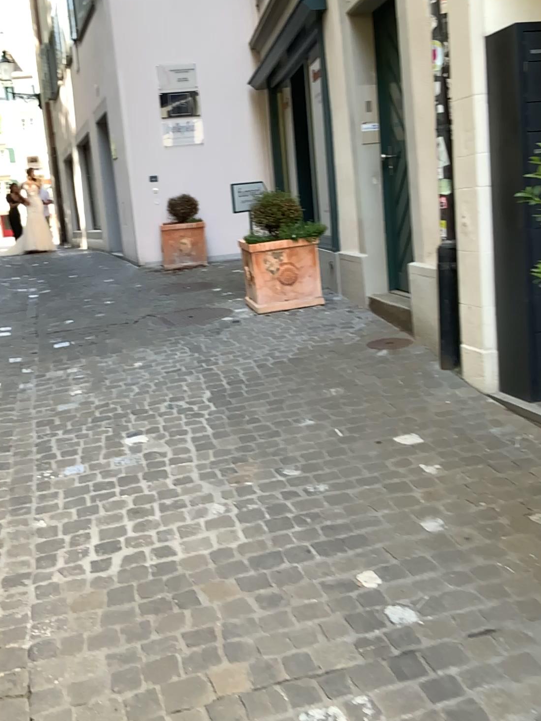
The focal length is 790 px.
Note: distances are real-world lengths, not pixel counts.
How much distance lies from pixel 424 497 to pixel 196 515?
85cm

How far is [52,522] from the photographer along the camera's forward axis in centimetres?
298

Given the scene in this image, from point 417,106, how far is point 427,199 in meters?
0.50

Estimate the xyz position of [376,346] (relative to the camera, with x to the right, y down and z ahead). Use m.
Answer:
(0.65, -0.09, 4.86)

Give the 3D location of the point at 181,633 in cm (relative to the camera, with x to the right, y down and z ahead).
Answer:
(-25, 77, 226)

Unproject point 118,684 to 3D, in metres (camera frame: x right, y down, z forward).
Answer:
(-0.40, 0.85, 2.08)

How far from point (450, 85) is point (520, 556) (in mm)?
2449

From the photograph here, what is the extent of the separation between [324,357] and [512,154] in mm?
1673

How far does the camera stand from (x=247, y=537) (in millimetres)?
2762

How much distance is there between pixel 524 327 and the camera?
12.5ft

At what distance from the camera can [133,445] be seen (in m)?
3.72

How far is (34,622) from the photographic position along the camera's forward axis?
236 centimetres

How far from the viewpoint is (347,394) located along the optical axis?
4.14 m

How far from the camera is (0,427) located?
408 centimetres

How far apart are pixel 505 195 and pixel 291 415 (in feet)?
4.81

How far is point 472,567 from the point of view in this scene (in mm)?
2478

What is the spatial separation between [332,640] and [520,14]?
9.64ft

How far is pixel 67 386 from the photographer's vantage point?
15.6 ft
